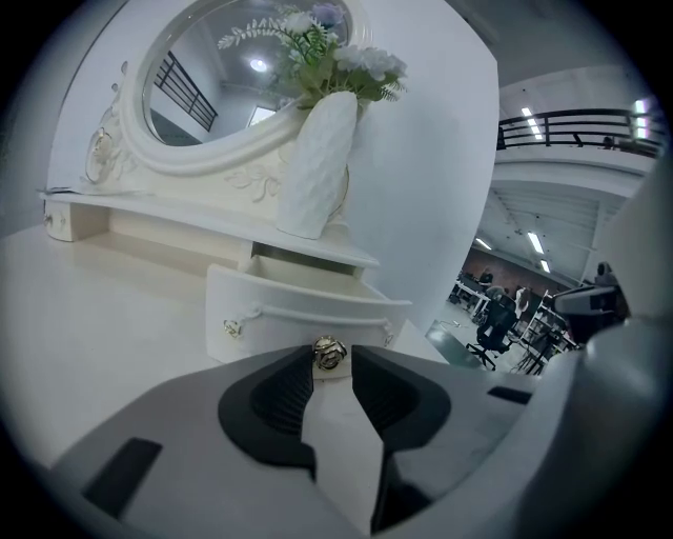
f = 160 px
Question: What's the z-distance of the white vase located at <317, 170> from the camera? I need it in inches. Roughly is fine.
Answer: Measured from the camera, the white vase located at <317, 170> is 6 in away.

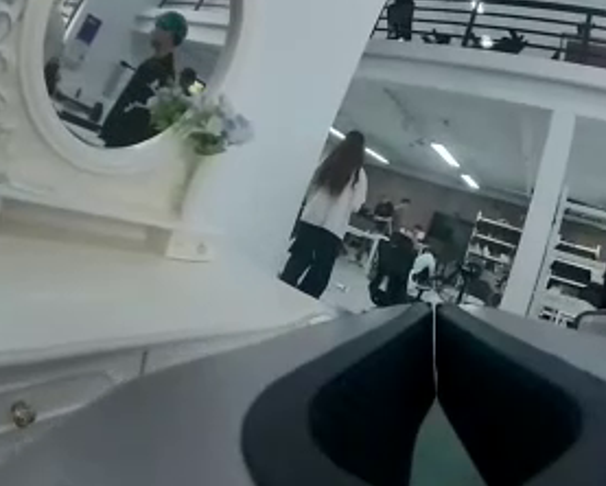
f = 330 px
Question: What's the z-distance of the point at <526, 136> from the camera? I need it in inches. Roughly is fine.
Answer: Measured from the camera, the point at <526, 136> is 116 in away.

